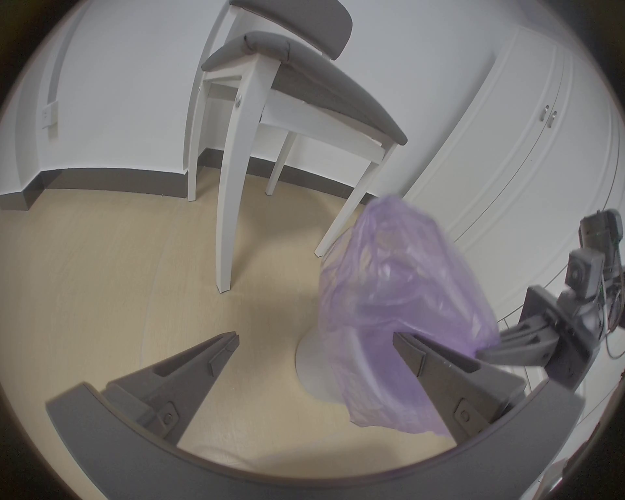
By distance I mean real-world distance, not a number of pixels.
(1) Measure the straight-line distance from pixel column 300, row 312 to pixel column 220, row 284. Round it. Tell me briefly.
Solution: Straight line: 0.21 m.
(2) How much further from the lens than pixel column 280, row 396 is pixel column 241, row 330? Round it. Tell me briefly.
Solution: 0.06 m more distance.
(3) Verify: pixel column 174, row 340 has smaller depth from the camera than pixel column 352, row 201. Yes or no?
Solution: Yes.
